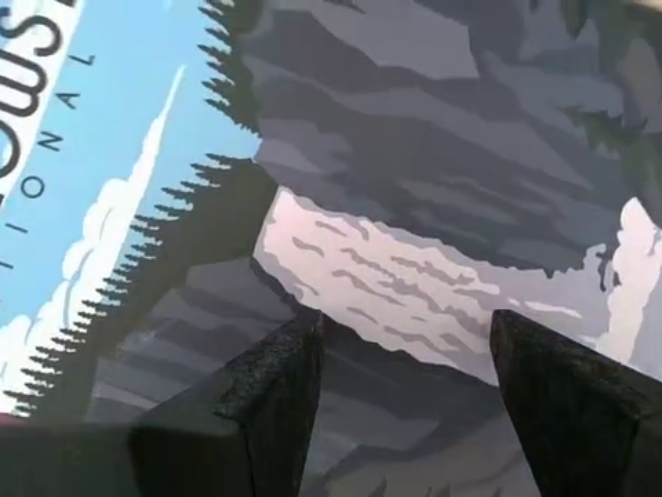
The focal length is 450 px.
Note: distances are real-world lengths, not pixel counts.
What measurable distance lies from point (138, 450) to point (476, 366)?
0.101 meters

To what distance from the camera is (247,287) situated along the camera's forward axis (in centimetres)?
12.0

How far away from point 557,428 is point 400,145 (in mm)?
76

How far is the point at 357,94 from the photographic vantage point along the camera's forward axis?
0.385 feet

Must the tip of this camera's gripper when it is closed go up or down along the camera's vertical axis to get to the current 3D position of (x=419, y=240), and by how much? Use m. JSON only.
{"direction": "up", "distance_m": 0.022}

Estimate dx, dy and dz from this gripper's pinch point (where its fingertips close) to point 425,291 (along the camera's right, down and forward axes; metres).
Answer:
(0.006, -0.008, 0.012)

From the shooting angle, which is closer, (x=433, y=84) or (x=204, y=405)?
(x=204, y=405)

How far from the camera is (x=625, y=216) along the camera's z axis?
11.9 cm

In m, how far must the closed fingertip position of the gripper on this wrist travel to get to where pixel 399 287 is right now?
0.015

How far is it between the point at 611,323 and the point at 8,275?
6.45 inches

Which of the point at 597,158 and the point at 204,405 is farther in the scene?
the point at 597,158

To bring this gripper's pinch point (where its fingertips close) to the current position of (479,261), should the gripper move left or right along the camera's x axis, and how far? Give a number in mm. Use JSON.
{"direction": "right", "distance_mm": 21}

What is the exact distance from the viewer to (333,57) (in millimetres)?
117

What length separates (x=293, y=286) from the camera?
4.72 inches

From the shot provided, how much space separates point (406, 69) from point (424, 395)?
88 mm

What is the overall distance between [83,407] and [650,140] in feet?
0.565

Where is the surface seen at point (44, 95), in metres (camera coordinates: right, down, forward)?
(-0.071, -0.038, 0.118)

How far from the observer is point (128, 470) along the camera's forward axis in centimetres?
3.7

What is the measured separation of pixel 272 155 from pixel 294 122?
1.0 cm

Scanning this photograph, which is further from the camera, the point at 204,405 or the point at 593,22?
the point at 593,22

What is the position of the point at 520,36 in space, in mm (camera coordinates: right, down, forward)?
(51, -57, 116)

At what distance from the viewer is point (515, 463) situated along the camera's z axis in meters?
0.122

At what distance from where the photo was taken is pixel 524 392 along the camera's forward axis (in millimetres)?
86

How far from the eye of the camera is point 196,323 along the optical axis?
0.399ft

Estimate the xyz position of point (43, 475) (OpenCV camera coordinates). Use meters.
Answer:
(-0.023, 0.018, 0.037)
